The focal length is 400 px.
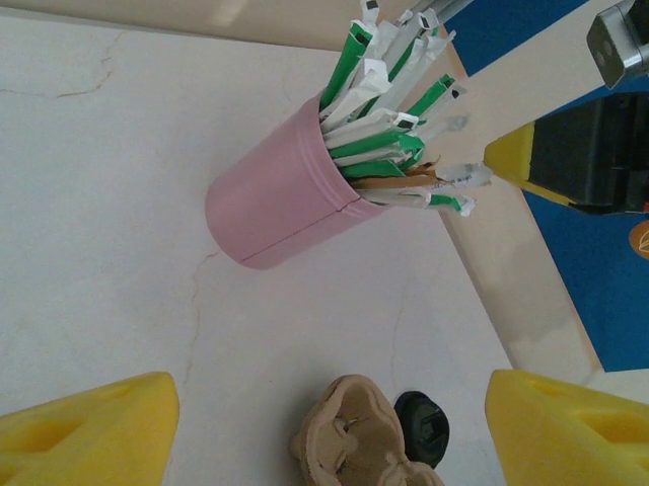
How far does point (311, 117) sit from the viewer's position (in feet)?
0.892

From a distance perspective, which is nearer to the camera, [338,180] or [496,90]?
[338,180]

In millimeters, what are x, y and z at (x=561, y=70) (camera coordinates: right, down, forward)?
(342, -250, 572)

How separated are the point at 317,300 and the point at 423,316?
0.197 m

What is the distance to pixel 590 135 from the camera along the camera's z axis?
8.60 inches

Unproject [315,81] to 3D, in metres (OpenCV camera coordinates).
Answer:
(-0.013, -0.229, 0.564)

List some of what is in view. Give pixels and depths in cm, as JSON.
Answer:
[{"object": "moulded pulp cup carrier", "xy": [355, 440], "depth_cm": 38.2}]

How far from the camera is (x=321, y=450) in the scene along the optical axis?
1.171ft

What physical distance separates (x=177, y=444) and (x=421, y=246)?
0.440 meters

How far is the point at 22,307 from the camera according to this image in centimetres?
25.2

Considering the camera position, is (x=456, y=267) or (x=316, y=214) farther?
(x=456, y=267)

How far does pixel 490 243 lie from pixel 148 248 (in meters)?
0.576

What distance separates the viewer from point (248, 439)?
12.82 inches

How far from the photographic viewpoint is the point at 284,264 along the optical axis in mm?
413

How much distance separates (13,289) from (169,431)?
22.9 centimetres

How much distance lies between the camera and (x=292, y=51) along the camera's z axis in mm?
549

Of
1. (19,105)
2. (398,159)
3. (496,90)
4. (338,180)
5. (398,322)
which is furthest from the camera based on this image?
(496,90)

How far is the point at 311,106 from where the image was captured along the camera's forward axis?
279 millimetres
